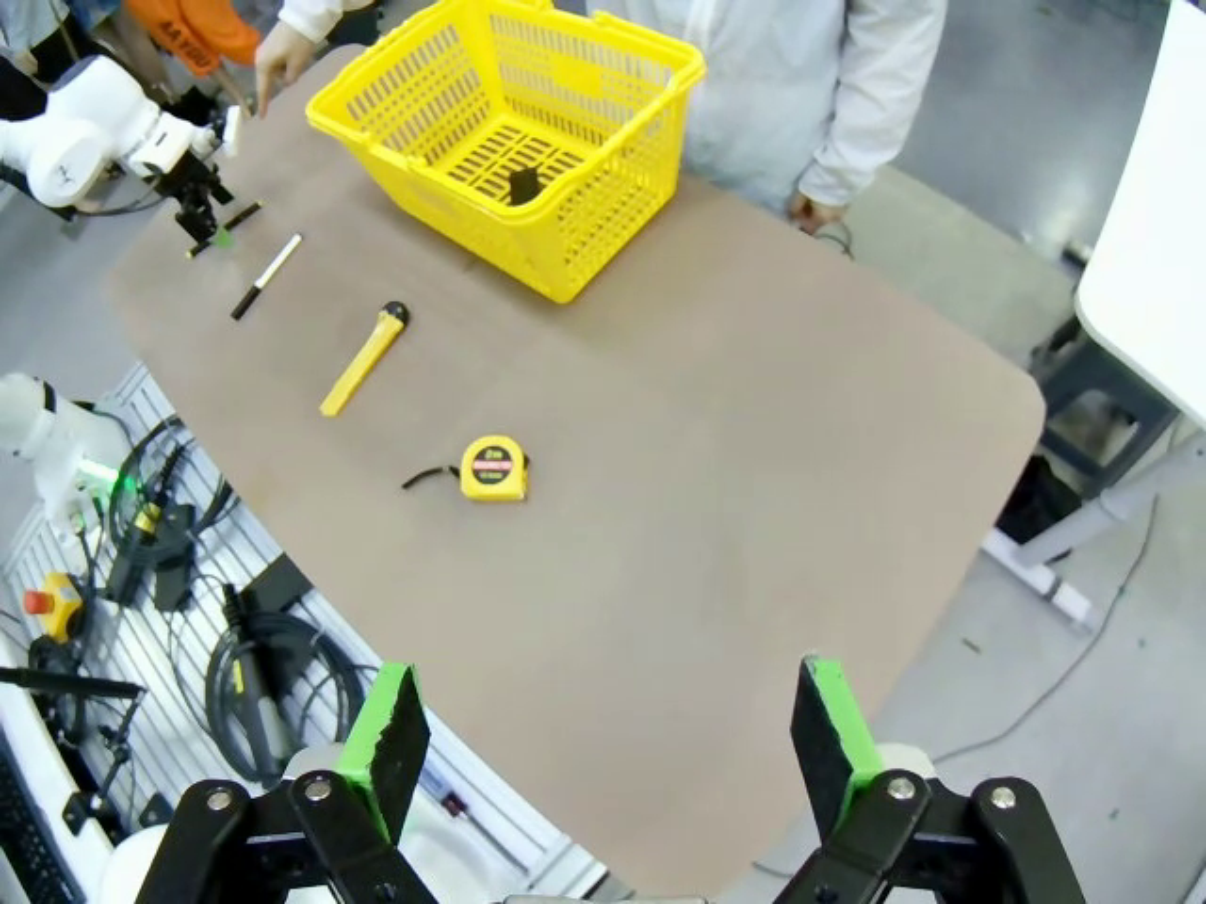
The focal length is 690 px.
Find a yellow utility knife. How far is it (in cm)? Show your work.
Pixel: (391, 321)
Edge pixels: (321, 412), (403, 306)
Size in the image = √((403 - 321)² + (412 - 306)²) = 134 px
Physical size ≈ 14.3 cm
Depth = focal length × physical size / size in the image = 690 × 14.3 / 134 = 73.6 cm
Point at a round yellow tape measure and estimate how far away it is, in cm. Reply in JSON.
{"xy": [492, 471], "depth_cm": 60.9}
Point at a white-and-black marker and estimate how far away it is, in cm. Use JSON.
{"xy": [266, 277], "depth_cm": 76.8}
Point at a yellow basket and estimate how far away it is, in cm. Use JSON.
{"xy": [479, 93], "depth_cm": 75.4}
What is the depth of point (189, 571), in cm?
81.2
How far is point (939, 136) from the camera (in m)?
1.85
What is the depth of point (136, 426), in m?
0.91
